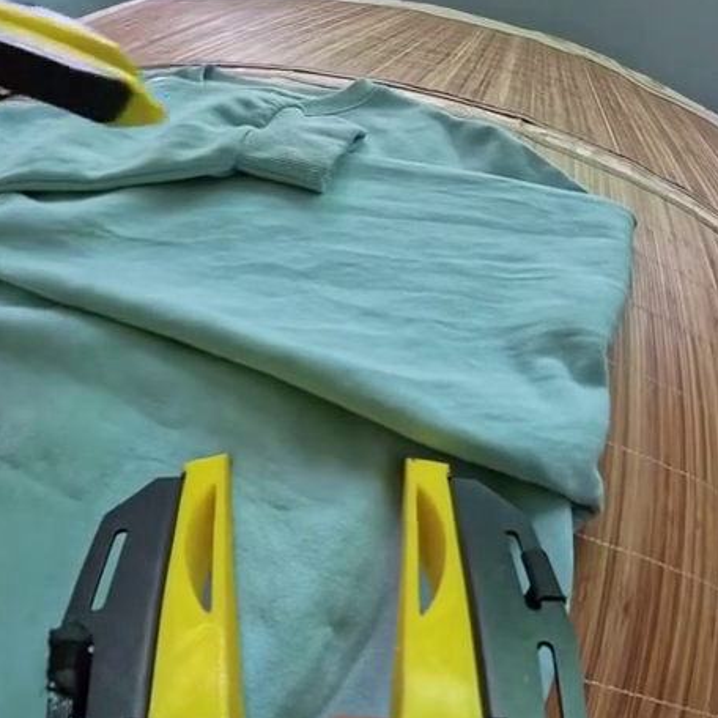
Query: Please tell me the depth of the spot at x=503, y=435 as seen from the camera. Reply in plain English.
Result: Along the camera's viewing axis, the spot at x=503, y=435 is 16.1 cm out.
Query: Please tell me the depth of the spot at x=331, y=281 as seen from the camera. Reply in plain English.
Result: Along the camera's viewing axis, the spot at x=331, y=281 is 22.9 cm out.
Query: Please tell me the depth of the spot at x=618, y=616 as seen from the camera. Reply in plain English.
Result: Along the camera's viewing axis, the spot at x=618, y=616 is 14.3 cm out.
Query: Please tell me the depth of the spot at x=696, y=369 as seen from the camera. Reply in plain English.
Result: Along the camera's viewing axis, the spot at x=696, y=369 is 23.8 cm out.
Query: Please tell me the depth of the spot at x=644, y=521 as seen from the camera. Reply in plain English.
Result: Along the camera's viewing axis, the spot at x=644, y=521 is 17.1 cm out.
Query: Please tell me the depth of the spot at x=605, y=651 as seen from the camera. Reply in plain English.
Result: Along the camera's viewing axis, the spot at x=605, y=651 is 13.4 cm out.
